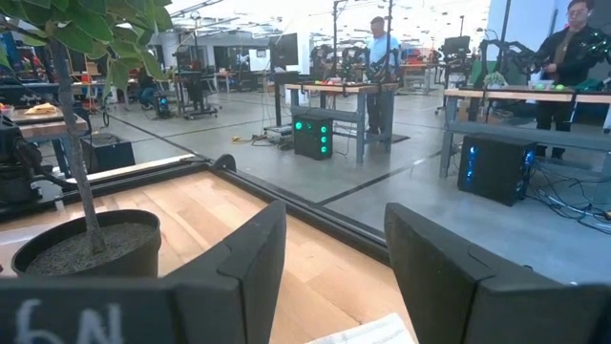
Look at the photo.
Relative to the black pot at column 135, row 264, is steering to the right a move toward or away from it?
[A] away from [B] toward
[A] away from
Would the test x > width / 2 evaluate to true for the black pot at column 135, row 264?
[A] no [B] yes
[A] no
